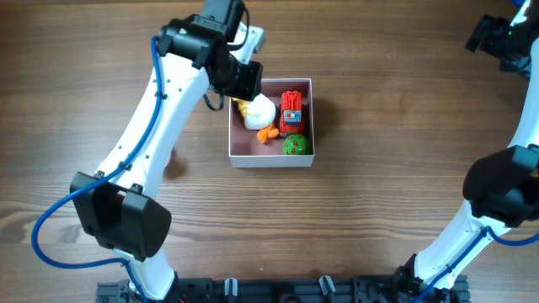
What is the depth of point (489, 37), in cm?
69.0
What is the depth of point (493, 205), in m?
0.526
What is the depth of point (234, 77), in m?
0.631
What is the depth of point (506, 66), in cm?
70.1
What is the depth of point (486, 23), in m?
0.709
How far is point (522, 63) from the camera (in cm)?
68.3
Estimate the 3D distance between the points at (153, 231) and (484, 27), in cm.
67.4
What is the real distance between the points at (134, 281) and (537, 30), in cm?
70.7
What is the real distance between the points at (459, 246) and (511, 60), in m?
0.348
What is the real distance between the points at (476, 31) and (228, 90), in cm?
47.1
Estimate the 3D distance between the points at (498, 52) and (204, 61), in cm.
53.9
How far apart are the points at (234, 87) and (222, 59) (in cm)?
12.3
